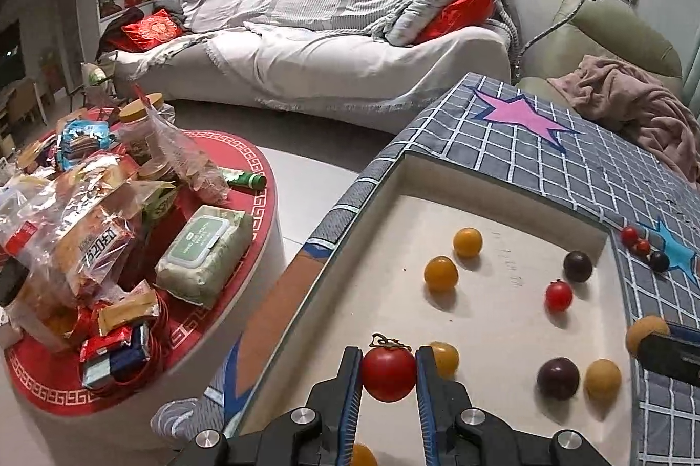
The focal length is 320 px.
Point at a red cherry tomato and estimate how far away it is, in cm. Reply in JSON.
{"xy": [388, 375], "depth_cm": 10.8}
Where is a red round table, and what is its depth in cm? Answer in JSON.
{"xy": [208, 323], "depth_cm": 38.0}
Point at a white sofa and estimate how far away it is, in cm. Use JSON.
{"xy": [336, 42], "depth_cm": 96.0}
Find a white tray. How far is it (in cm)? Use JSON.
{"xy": [493, 191], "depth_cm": 26.2}
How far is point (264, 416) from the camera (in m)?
0.140
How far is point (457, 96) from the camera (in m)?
0.455
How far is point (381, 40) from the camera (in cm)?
98.2
